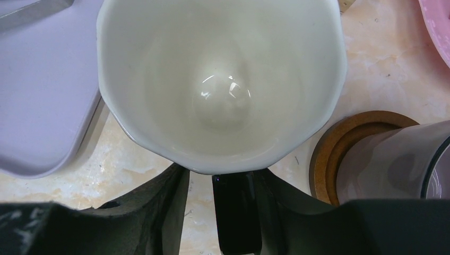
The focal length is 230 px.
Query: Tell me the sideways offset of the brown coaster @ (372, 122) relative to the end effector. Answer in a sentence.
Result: The lateral shift required before the jaws line up with the brown coaster @ (372, 122) is 12.4 cm right.
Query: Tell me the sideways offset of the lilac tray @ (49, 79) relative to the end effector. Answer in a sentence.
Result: The lateral shift required before the jaws line up with the lilac tray @ (49, 79) is 14.6 cm left.
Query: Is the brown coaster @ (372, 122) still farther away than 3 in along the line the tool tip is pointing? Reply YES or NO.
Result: NO
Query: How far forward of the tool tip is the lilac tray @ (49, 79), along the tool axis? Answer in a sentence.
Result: The along-axis distance from the fingertips to the lilac tray @ (49, 79) works out to 7.6 cm.
